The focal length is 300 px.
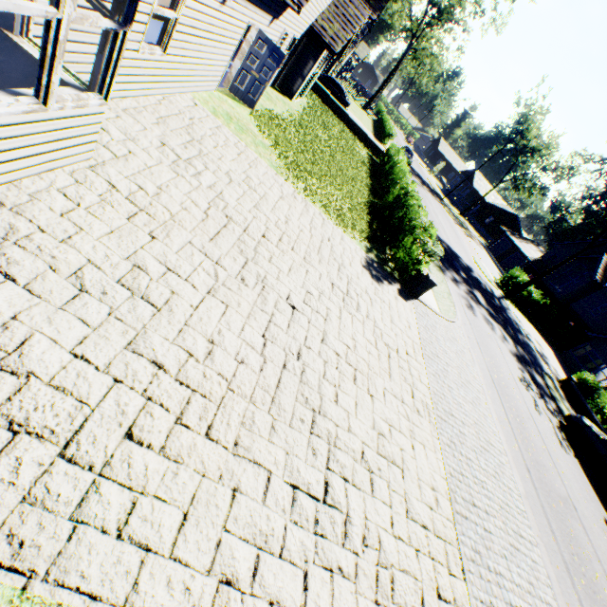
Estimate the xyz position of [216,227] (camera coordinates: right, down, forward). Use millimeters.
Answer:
(-1757, -1546, 6145)

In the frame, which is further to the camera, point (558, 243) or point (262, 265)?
point (558, 243)

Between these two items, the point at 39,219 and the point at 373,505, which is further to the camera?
the point at 373,505

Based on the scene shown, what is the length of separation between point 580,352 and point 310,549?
38.3 metres

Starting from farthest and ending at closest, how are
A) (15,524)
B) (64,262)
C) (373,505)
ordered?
1. (373,505)
2. (64,262)
3. (15,524)

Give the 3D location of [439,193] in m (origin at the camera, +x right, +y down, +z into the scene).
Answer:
(23.66, -19.20, 52.75)

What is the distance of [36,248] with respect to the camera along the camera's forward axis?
362cm

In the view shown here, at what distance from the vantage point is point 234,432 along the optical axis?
3904mm

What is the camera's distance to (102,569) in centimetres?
249

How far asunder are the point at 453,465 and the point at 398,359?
2568mm

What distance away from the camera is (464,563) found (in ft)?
17.0

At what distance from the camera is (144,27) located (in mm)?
5770

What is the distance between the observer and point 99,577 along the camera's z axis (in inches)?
96.7

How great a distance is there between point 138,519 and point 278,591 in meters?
1.68

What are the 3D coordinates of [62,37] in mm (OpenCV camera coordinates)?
(-2515, -2772, 3162)

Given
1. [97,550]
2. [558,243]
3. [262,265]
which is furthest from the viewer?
[558,243]

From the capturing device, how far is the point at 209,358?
4.28 meters

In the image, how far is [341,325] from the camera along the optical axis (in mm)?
7078

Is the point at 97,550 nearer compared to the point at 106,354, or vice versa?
the point at 97,550

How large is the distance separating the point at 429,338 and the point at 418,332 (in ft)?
1.90

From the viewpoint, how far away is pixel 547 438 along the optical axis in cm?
1228

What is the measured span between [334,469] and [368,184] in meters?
16.6

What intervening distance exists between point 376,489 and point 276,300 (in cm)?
369
